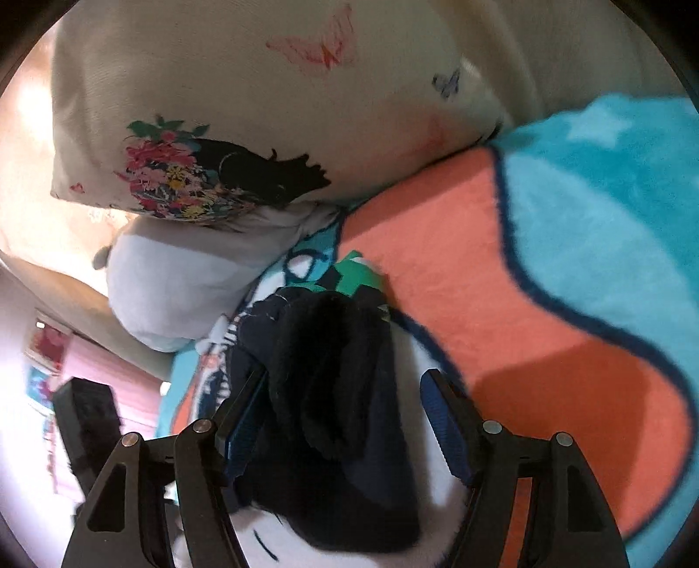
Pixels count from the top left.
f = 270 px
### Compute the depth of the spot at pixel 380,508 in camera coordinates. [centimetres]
9.2 cm

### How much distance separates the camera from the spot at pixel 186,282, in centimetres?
24.9 cm

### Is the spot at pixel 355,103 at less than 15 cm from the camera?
yes

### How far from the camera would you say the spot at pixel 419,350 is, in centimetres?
12.5 cm

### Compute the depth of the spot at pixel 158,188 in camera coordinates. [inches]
5.7 in

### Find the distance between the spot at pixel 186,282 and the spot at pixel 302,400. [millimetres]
214 mm

